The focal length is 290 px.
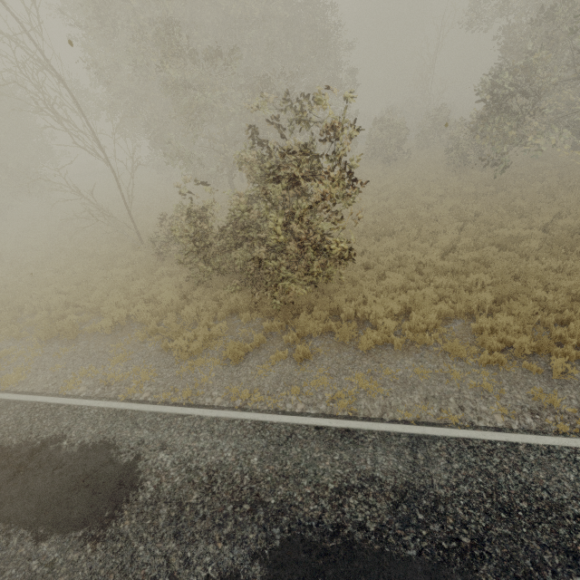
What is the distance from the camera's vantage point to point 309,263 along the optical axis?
680cm

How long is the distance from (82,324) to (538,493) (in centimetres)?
1298

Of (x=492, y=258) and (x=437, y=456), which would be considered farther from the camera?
(x=492, y=258)

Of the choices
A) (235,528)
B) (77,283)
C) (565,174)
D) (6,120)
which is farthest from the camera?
(6,120)

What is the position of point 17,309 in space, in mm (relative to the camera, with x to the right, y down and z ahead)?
(-11518, 824, 12266)

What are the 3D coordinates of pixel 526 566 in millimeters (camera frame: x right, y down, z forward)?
(3142, 3684, 3859)

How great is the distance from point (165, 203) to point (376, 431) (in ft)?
71.5

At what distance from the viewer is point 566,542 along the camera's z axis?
4.01 metres

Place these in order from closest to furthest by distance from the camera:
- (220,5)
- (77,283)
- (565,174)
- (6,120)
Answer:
(77,283) → (220,5) → (565,174) → (6,120)

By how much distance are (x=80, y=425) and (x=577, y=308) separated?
12.7 metres

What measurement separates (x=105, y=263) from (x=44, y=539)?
1187 cm

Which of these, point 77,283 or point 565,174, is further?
point 565,174

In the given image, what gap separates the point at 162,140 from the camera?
20.1 m

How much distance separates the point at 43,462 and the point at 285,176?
787cm

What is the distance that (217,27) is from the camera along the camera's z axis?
18.2 m

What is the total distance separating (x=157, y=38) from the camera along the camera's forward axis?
11961mm

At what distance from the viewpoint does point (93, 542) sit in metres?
4.71

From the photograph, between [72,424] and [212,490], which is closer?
[212,490]

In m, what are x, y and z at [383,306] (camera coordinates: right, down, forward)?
(2.84, 0.51, 8.79)

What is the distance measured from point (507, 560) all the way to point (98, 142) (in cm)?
1738
